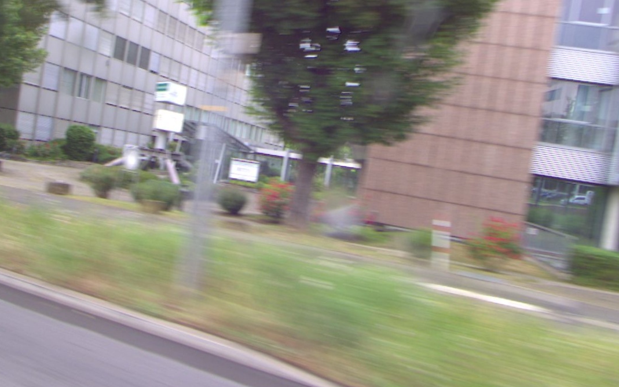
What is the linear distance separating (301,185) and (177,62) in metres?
37.3

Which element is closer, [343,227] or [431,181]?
[343,227]

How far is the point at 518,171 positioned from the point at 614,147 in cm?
347

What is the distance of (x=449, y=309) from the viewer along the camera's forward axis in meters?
5.78

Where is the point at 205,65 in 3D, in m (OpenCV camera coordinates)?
(-9.95, -11.80, 53.86)

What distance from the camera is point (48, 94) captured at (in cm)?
3558

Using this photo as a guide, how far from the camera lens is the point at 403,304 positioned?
5.83 m

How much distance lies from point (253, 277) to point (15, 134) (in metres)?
31.9

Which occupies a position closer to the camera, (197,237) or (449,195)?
(197,237)

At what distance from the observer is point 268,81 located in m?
15.1

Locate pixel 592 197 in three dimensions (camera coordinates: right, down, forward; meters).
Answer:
(10.77, 0.12, 23.32)

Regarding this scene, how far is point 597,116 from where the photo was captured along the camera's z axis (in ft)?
76.7

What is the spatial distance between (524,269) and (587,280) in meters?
1.63

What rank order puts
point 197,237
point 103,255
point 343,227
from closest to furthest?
point 197,237 < point 103,255 < point 343,227

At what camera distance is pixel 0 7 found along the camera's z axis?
34.1 ft

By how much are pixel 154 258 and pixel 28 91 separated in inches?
1273

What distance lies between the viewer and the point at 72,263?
627cm

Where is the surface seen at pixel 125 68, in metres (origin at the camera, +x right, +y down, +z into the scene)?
(-14.14, -9.25, 42.43)

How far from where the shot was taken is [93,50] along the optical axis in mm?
38904

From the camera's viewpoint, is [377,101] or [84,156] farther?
[84,156]

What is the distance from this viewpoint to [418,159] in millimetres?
22907

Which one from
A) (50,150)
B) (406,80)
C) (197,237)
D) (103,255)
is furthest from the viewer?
(50,150)

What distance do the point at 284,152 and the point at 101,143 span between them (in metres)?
13.5
